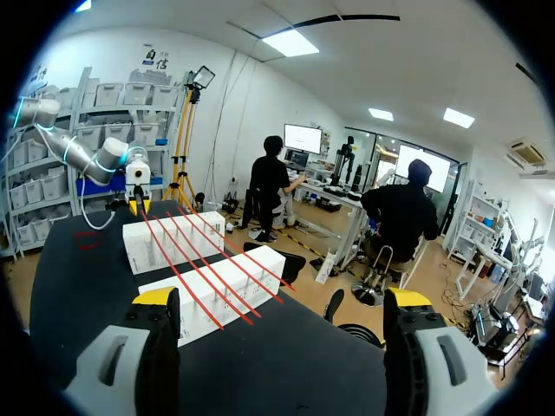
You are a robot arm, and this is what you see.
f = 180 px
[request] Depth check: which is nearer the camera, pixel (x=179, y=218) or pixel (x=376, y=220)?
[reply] Pixel (x=179, y=218)
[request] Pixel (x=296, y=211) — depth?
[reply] 11.6 feet
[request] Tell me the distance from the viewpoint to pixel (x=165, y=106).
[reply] 4.4 feet
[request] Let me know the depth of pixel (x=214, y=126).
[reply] 7.8 feet
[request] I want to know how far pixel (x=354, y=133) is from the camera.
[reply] 18.0 feet
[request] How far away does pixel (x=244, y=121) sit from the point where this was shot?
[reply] 9.1 feet
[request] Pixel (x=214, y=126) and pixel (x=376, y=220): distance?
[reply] 8.1 feet
